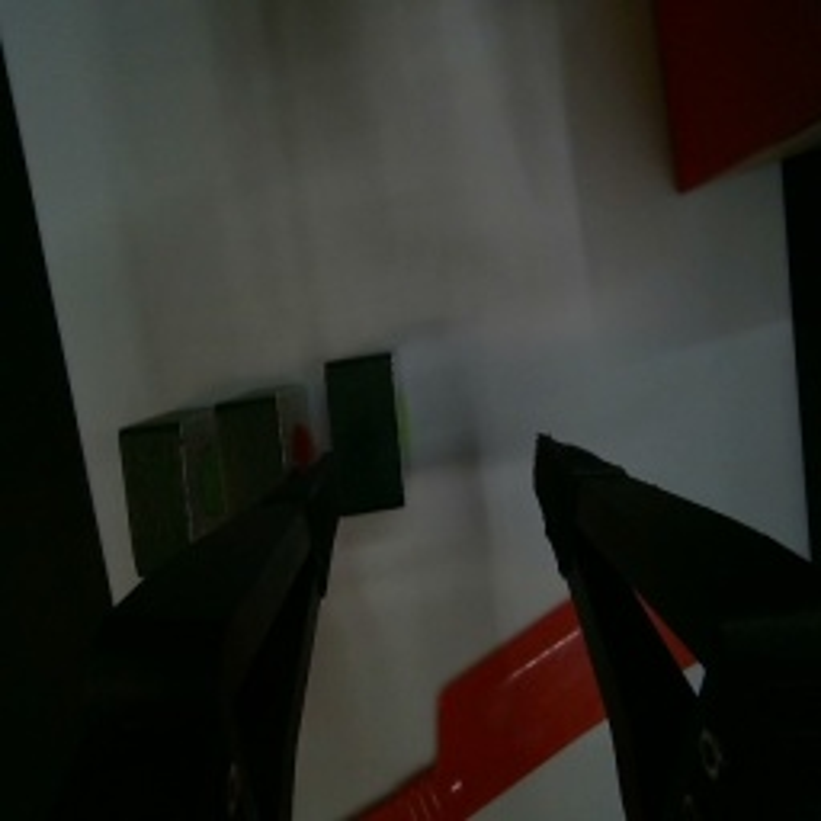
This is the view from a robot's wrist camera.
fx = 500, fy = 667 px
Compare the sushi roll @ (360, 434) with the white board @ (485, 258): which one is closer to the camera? The sushi roll
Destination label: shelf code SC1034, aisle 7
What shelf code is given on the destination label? SC1034
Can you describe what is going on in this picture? A black two-fingered gripper is held over a white surface in dim light. Three small dark green pieces sit on the left, some showing pale sides with coloured centres. A shiny red knife-like object lies near the bottom, and part of a red block-like object shows at the top right.
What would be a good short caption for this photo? Gripper over small dark green pieces
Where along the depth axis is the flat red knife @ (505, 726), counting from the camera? 202 millimetres
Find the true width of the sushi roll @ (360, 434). 21 millimetres
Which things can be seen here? A black gripper, three small dark green pieces, a red knife-like object, a red block-like object and a white surface.
